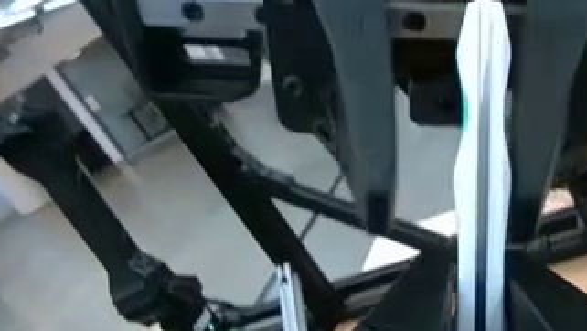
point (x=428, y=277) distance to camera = 9 cm
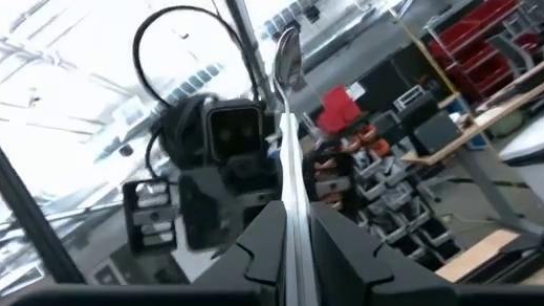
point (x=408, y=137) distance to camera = 225 cm
